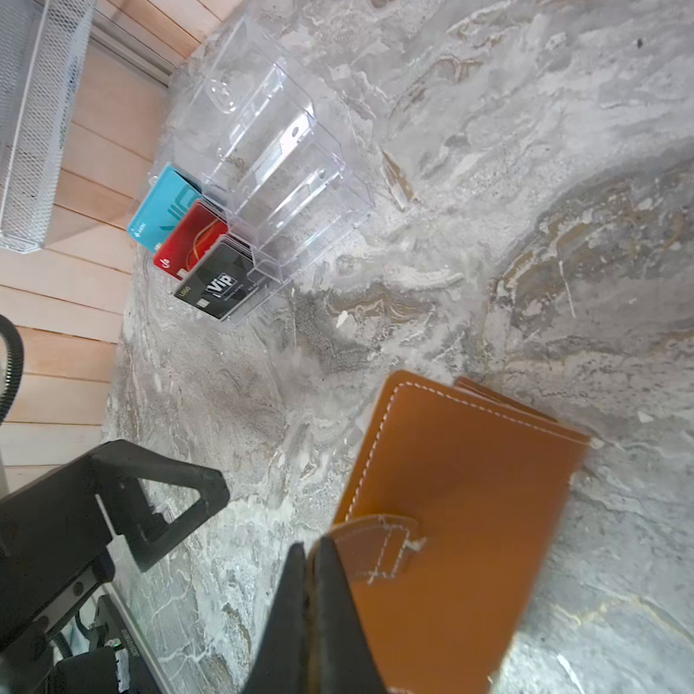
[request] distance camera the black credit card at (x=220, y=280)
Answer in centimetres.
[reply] 35 centimetres
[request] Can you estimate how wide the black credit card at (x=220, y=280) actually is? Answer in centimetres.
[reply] 5 centimetres
